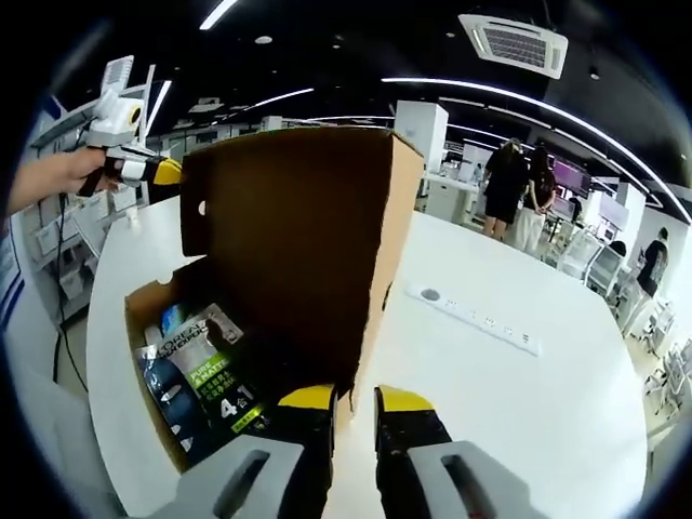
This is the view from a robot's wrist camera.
What is the distance between the camera and pixel (185,212) in mm? Just the number. Answer: 233
how far pixel (214,117) from pixel (449,254)
Give it in mm. Just the number. Answer: 7195
Determine whether pixel (498,130) is positioned at a distance of less than 2300 mm from the camera. Yes or no? Answer: no
Say which is nearer to the lens: pixel (449,254) or pixel (505,384). Answer: pixel (505,384)
How far is pixel (423,406) from where the picture was taken in mm? Just the number. Answer: 83
Range to pixel (214,117) in mm? Just the number. Answer: 4346
Give me the depth of pixel (294,407). Give it in mm. Just the number. Answer: 83
Find the distance between pixel (423,406) and pixel (294,407). Give it in mm. Just the number. Answer: 54
